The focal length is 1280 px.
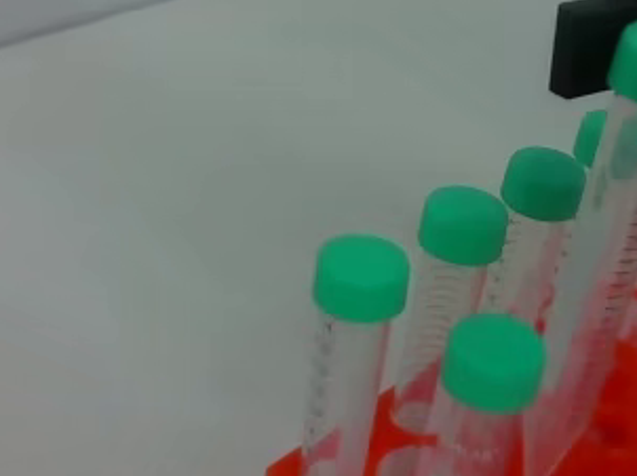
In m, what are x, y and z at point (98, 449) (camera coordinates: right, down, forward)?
(-0.067, 0.065, 0.393)

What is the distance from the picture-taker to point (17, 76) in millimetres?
587

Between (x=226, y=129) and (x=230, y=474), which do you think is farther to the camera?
(x=226, y=129)

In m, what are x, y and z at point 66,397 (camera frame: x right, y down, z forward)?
(-0.080, 0.051, 0.412)

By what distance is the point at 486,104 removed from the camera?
63.6cm

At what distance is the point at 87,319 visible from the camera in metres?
0.447

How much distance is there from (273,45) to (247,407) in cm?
28.5

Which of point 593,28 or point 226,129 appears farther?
point 226,129

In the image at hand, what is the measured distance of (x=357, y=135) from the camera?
58.8cm

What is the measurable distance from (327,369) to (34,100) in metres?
0.322

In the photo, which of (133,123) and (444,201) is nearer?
(444,201)

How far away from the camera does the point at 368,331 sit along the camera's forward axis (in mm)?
283

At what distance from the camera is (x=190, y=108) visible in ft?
1.930

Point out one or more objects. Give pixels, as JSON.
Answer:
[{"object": "test tube", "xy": [616, 249]}]

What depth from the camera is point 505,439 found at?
272 millimetres

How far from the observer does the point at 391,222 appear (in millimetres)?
530

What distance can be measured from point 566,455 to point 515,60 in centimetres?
38.5

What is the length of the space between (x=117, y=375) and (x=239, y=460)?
0.054m
